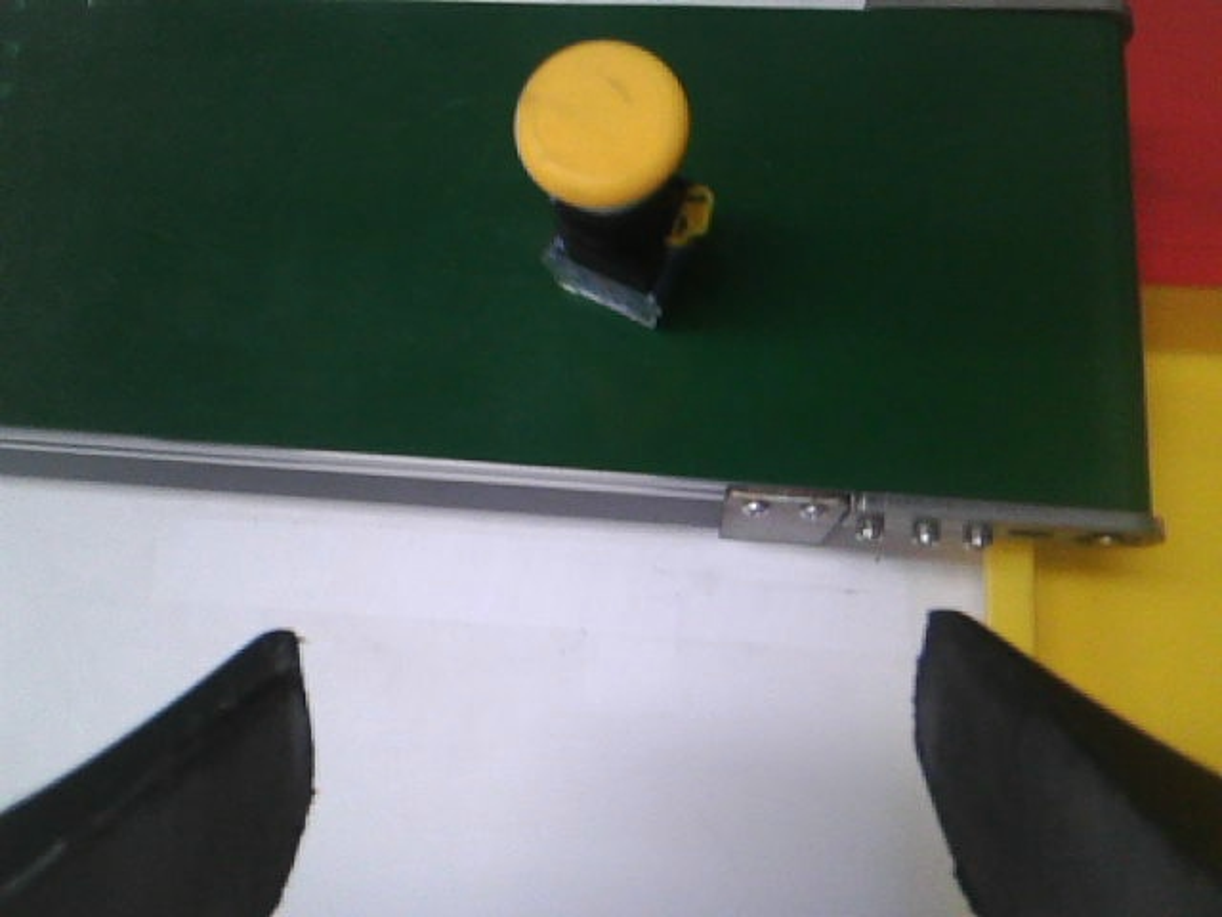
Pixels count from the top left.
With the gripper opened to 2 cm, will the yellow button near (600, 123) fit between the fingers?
no
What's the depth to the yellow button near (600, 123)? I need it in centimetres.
19.9
